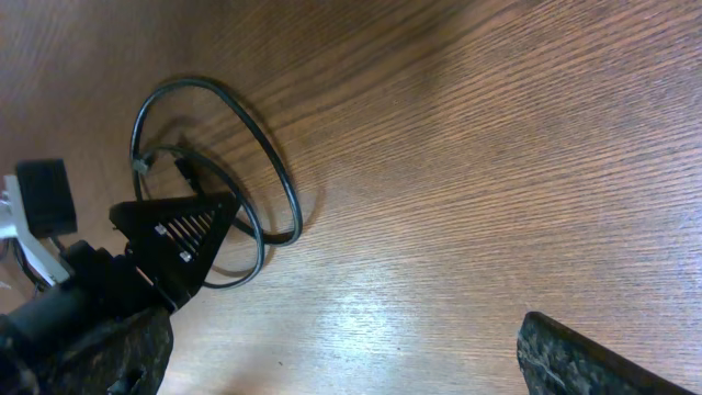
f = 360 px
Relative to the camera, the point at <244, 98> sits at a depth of 0.238 m.
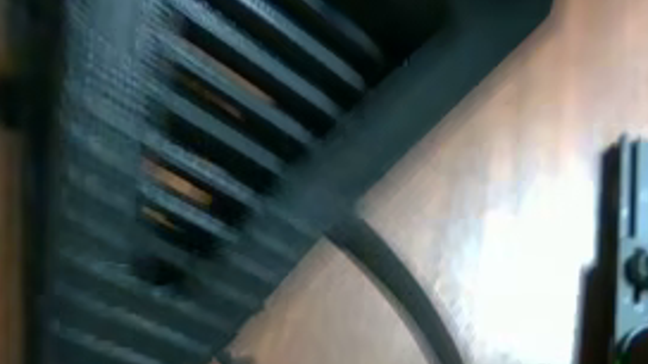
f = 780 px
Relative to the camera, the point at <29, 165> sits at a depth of 0.079 m.
